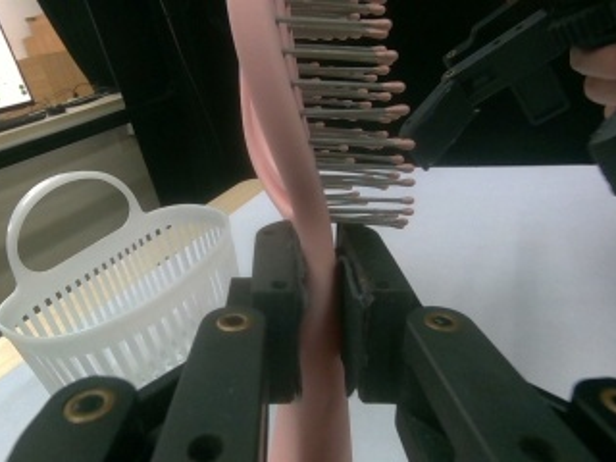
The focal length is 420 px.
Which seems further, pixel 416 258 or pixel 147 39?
pixel 147 39

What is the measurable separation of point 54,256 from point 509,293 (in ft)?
4.76

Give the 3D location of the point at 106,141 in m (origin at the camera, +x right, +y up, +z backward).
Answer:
(-0.726, 0.323, -1.450)

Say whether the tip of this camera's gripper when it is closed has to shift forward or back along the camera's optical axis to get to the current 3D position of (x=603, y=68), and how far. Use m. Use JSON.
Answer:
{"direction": "forward", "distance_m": 0.071}

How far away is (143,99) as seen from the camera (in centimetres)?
126.2

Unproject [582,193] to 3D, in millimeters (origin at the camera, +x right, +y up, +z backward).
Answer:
(256, 35, -412)

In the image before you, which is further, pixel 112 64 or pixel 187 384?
pixel 112 64

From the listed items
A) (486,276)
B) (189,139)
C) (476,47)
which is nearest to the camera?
(476,47)

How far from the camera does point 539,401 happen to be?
0.06 meters

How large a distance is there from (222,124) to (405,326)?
1.47m

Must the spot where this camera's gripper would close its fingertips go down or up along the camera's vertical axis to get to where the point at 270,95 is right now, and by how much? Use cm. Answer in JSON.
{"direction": "up", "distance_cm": 3.4}

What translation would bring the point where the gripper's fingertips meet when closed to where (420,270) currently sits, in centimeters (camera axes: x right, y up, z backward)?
(8.8, -2.4, -22.6)

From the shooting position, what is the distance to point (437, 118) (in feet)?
0.69

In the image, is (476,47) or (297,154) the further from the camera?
(476,47)

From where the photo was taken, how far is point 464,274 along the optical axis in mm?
327

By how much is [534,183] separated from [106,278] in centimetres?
41.3

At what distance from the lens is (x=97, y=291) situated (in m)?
0.25

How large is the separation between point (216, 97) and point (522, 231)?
1243mm

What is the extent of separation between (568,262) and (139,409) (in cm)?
34.0

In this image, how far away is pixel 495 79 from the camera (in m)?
0.20

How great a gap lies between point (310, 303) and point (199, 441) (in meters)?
0.04

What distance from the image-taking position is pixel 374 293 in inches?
3.00

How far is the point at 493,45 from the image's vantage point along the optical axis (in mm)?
202

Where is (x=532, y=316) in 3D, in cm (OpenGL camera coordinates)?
(14.2, -5.5, -27.7)

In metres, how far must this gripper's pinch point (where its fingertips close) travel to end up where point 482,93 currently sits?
0.14

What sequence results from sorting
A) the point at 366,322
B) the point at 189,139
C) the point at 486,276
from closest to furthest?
the point at 366,322
the point at 486,276
the point at 189,139

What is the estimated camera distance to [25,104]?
151.7cm
